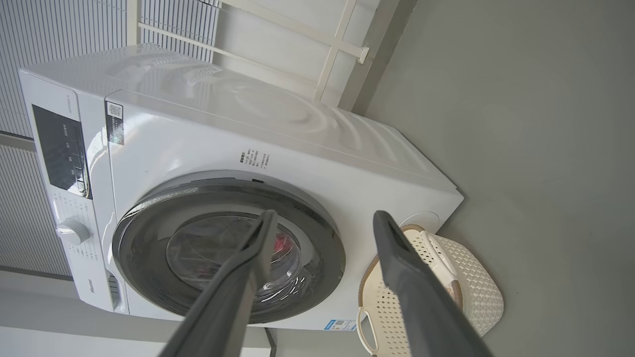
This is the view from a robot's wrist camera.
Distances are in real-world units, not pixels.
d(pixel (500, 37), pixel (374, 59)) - 64 cm
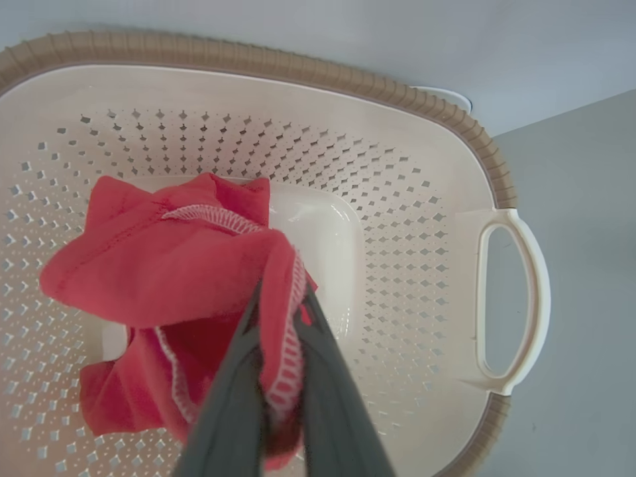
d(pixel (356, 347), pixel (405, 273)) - 7 cm
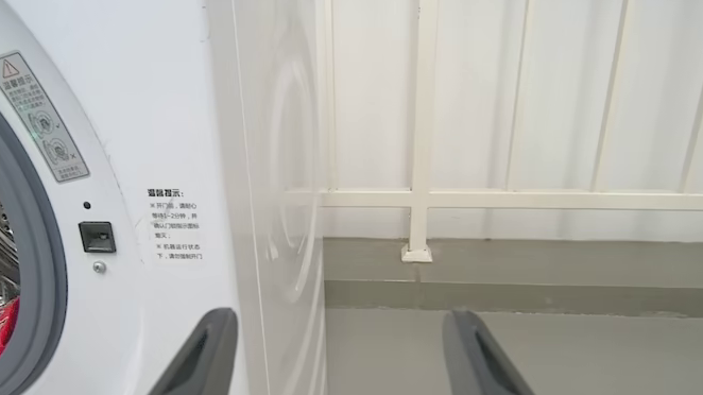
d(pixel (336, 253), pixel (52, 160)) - 109 cm
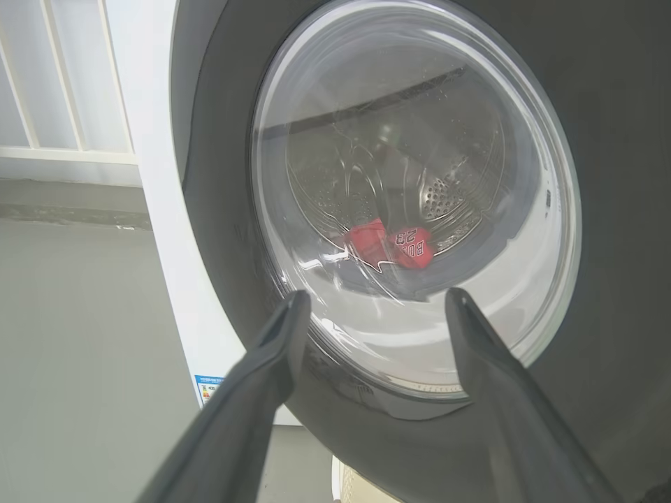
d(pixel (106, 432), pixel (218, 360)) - 27 cm
